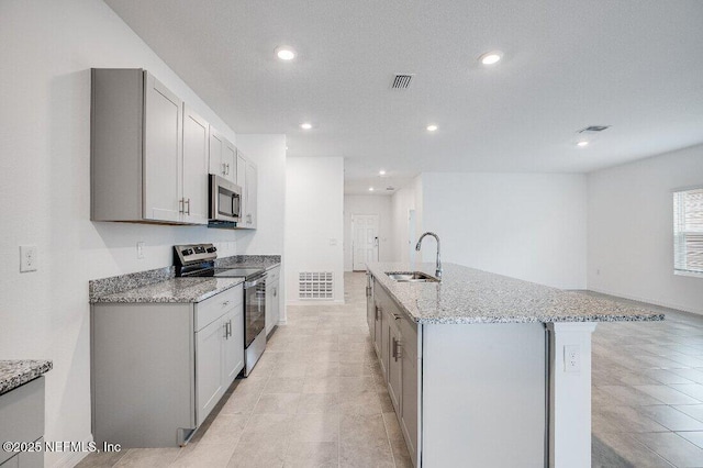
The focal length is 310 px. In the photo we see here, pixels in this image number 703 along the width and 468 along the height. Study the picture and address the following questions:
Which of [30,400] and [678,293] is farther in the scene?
[678,293]

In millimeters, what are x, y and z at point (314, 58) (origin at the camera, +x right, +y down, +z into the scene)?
(-294, -1399, 2502)

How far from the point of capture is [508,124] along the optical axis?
158 inches

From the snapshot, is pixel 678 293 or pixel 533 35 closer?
pixel 533 35

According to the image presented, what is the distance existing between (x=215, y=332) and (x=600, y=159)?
22.7 feet

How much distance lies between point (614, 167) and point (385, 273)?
630cm

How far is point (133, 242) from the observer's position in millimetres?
2180

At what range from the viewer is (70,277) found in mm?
1653

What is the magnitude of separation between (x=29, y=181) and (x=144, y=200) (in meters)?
0.46

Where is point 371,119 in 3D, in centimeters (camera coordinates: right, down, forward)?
(25, -139, 380)

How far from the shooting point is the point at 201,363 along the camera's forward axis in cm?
189

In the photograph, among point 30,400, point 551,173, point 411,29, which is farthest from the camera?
point 551,173

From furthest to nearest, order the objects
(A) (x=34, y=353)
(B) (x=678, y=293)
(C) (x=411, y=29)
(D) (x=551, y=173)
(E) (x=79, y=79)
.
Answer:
1. (D) (x=551, y=173)
2. (B) (x=678, y=293)
3. (C) (x=411, y=29)
4. (E) (x=79, y=79)
5. (A) (x=34, y=353)

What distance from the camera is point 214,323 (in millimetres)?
2086

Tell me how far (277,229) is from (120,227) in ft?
7.87

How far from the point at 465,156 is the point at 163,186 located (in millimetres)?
5069

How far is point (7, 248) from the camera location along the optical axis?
1.35 meters

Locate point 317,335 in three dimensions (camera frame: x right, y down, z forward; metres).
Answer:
(-0.41, 1.26, 3.87)

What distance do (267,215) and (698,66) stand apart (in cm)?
460

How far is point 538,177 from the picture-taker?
714cm

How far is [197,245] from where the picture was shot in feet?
10.1

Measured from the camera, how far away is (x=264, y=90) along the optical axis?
3057mm

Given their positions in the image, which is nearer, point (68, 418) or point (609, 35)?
point (68, 418)
